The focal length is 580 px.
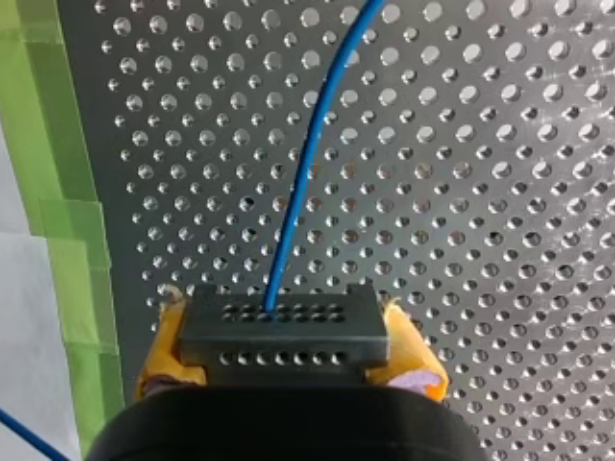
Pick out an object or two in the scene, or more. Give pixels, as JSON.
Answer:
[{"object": "blue cable", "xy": [310, 154]}, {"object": "black connector", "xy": [283, 331]}]

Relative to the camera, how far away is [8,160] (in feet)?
1.129

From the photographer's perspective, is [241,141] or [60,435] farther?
[60,435]

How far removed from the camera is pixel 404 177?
1.062 ft

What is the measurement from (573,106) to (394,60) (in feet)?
0.303

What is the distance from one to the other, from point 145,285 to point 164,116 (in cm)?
11.4

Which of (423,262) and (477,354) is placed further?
(477,354)

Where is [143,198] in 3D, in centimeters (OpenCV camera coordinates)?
(-9.9, -1.9, 34.5)

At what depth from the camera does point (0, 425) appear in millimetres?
447

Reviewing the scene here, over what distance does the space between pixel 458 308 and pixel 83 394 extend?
273mm

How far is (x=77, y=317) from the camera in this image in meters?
0.387

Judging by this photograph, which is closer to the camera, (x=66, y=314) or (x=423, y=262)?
(x=423, y=262)

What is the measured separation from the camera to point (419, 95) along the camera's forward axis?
305 mm

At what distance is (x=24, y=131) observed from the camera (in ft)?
1.101

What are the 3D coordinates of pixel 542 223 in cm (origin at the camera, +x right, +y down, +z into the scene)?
(12.9, -0.4, 32.7)

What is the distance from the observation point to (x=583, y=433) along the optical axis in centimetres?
38.2

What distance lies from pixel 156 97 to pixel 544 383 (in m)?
0.294

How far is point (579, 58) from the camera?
291 mm
